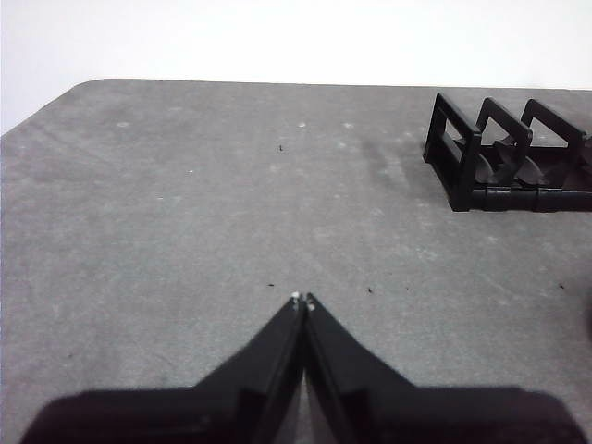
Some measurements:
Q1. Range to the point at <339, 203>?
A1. 41.2 centimetres.

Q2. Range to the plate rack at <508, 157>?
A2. 42.6 centimetres.

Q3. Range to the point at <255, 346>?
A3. 9.5 centimetres.

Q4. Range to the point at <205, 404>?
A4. 5.5 centimetres.

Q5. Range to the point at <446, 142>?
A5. 44.8 centimetres.

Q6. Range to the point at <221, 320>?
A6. 28.2 centimetres.

